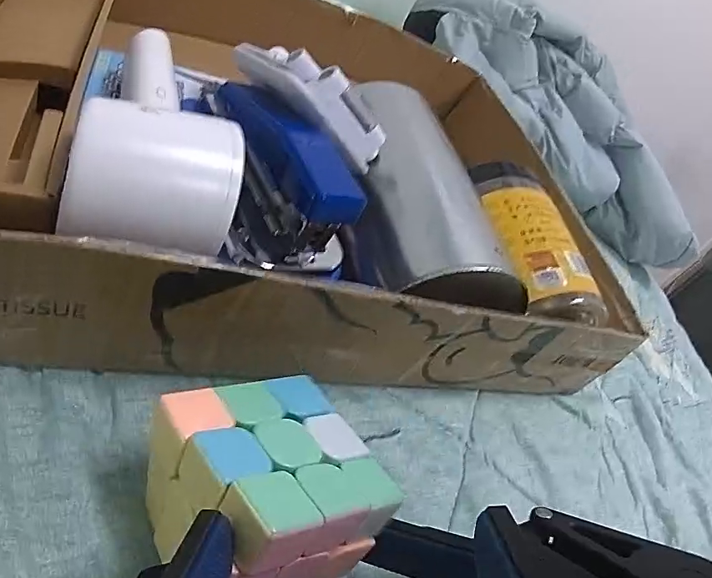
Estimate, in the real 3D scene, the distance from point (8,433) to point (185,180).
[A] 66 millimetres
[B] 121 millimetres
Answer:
B
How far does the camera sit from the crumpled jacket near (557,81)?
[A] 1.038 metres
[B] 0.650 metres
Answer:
B
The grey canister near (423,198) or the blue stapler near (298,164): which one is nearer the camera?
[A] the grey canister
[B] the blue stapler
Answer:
B
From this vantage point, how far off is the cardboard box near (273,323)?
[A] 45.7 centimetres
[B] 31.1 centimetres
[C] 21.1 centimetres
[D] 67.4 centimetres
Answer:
C
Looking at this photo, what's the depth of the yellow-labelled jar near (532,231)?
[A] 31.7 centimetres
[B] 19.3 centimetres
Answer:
A
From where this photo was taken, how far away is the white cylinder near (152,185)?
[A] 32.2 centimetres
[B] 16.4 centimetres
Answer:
B
